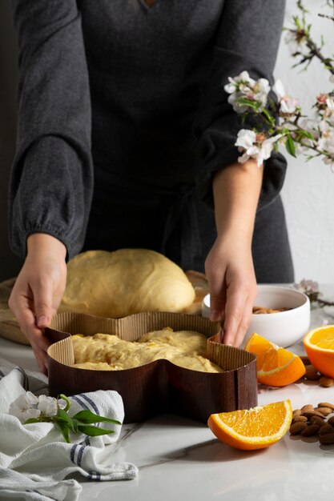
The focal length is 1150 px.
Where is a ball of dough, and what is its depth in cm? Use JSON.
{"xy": [125, 282], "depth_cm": 145.1}
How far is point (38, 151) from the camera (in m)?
1.417
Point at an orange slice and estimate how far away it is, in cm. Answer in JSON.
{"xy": [252, 426], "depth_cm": 109.4}
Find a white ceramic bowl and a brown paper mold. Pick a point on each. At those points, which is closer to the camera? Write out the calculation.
White ceramic bowl: at (280, 320), depth ~ 130.1 cm
Brown paper mold: at (158, 373), depth ~ 115.3 cm
Comparison: 115.3 < 130.1
Closer to the camera: brown paper mold
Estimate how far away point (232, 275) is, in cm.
127.8
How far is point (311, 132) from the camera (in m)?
1.245
